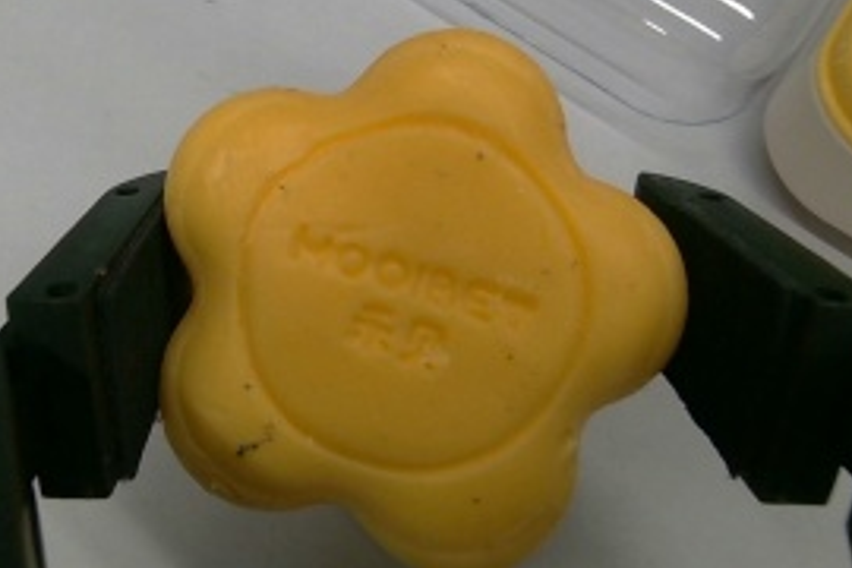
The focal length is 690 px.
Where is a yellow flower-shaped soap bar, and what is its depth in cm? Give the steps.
Location: (440, 285)
Edges: (195, 295), (681, 303)
Size in pixels = sqrt((681 - 195)^2 + (303 - 295)^2) = 486 px
Actual size: about 5.2 cm
Distance from the camera = focal length * actual size / size in pixels = 690 * 5.2 / 486 = 7.4 cm
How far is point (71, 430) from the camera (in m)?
0.066
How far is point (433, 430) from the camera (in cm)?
6.9
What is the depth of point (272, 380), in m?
0.070
